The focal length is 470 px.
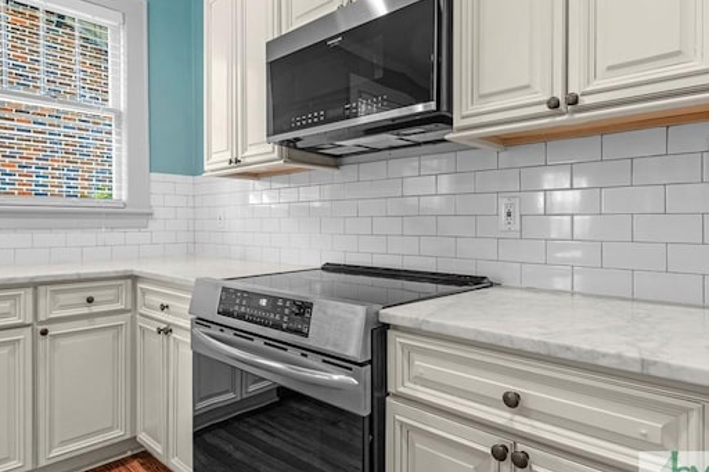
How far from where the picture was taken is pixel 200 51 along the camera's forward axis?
3202 mm

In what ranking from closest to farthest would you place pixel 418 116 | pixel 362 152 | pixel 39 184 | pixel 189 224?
pixel 418 116, pixel 362 152, pixel 39 184, pixel 189 224

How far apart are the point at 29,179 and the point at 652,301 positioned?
2.92 metres

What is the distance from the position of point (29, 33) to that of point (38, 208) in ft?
3.18

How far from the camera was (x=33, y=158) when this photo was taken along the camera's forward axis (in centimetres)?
255

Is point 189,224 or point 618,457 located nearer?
point 618,457

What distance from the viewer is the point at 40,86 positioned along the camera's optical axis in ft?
8.43

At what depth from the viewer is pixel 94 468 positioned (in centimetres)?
232

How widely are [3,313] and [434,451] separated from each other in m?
1.86

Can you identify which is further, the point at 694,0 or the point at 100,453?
the point at 100,453

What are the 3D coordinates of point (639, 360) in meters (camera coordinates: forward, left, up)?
(0.88, -0.51, -0.22)

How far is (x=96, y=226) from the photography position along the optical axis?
2794 millimetres

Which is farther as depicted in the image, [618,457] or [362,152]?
[362,152]

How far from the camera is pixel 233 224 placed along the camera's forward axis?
9.64ft

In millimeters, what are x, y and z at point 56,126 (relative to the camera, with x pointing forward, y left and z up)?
(2642, 1715, 629)

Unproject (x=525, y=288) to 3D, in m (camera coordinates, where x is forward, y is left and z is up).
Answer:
(1.68, -0.59, -0.18)

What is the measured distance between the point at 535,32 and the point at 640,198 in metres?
0.59

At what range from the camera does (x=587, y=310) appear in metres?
1.30

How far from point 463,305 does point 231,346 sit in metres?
0.82

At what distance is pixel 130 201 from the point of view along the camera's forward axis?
2940mm

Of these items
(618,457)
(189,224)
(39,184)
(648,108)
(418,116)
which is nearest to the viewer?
(618,457)

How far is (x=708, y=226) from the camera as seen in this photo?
1.34 m

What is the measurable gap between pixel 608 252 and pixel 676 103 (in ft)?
1.76
